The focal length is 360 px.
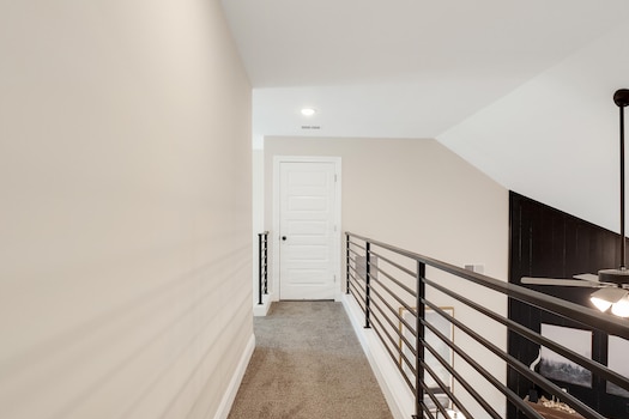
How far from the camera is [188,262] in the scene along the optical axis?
1.46m

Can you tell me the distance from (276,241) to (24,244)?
14.4 ft

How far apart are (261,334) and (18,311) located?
313cm

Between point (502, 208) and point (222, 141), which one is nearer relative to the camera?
point (222, 141)

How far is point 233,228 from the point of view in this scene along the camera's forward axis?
236cm

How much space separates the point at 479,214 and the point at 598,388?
2.73 meters

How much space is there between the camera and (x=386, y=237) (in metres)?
5.07

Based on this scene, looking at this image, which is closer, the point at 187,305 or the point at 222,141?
the point at 187,305

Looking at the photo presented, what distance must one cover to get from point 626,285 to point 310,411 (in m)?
2.08

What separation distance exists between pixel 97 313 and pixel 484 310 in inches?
46.0

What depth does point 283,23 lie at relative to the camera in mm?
2108

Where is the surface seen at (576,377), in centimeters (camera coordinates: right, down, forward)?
(363, 232, 500)

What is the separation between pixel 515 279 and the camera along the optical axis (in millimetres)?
5161

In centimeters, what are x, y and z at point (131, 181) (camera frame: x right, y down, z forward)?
(-48, -8, 96)

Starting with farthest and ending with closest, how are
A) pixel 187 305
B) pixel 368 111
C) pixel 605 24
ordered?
pixel 368 111, pixel 605 24, pixel 187 305

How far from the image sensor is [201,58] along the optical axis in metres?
1.60

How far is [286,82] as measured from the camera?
3023mm

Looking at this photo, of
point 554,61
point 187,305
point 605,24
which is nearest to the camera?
point 187,305

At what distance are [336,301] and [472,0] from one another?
391 centimetres

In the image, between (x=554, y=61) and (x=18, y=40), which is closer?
(x=18, y=40)

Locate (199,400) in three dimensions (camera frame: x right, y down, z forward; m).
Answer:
(-0.50, 0.83, 1.62)

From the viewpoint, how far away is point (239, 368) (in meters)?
2.47

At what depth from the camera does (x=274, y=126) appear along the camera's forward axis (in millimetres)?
4441
